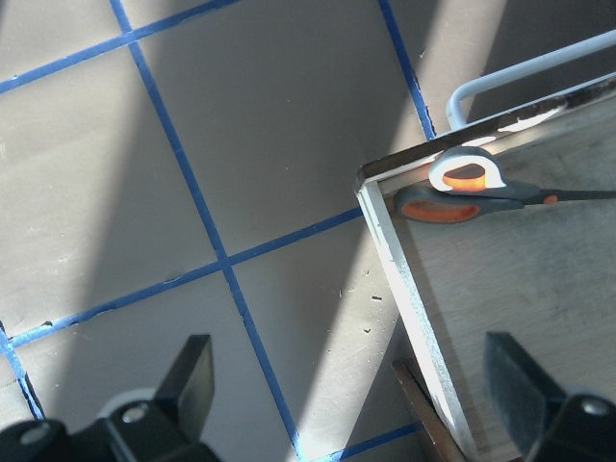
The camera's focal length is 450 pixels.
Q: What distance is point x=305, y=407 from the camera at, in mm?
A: about 465 mm
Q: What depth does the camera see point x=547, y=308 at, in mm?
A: about 342 mm
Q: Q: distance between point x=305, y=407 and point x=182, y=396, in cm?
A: about 39.0 cm
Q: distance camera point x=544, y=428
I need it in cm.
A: about 10.0 cm
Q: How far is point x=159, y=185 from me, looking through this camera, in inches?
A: about 17.3 in
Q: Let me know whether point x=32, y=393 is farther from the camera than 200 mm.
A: yes
